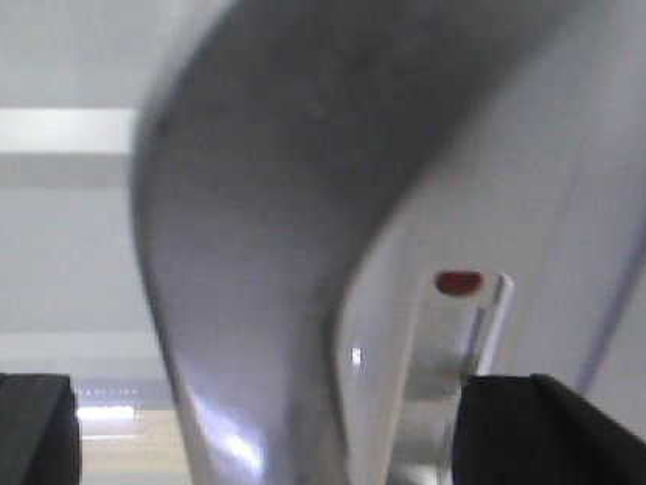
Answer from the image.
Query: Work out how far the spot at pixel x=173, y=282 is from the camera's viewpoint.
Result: 8.2 centimetres.
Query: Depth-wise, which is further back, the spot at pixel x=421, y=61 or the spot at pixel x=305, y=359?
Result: The spot at pixel x=305, y=359.
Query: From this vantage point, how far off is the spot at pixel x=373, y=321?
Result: 16.4 centimetres.
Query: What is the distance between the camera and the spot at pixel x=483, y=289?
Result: 15.4 centimetres.
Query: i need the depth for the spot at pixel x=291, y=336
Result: 8.8 centimetres.
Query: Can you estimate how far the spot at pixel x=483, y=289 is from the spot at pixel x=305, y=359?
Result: 7.2 centimetres.
